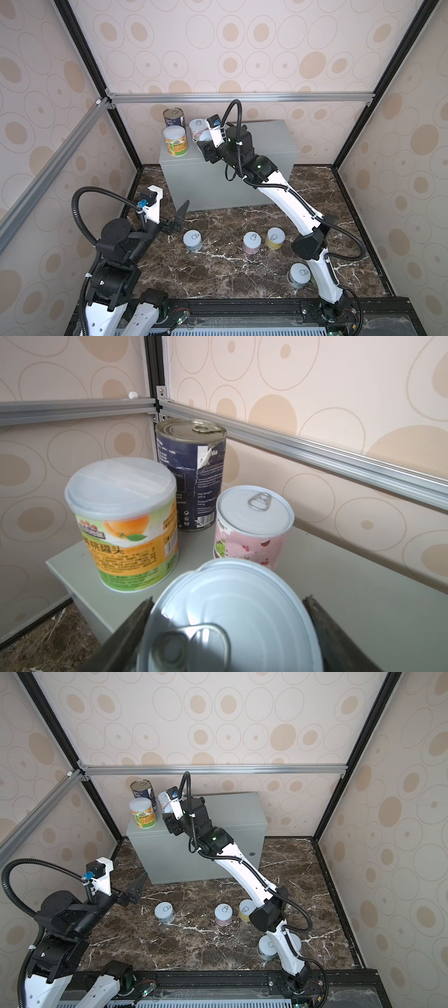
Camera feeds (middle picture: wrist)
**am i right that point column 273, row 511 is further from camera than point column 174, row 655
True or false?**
true

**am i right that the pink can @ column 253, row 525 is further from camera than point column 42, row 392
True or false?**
false

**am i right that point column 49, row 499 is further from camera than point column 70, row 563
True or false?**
true

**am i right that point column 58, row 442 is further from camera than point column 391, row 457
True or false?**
true

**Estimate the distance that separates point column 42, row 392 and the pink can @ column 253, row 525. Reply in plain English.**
Measured point to point, point column 42, row 392 and the pink can @ column 253, row 525 are 46 centimeters apart.

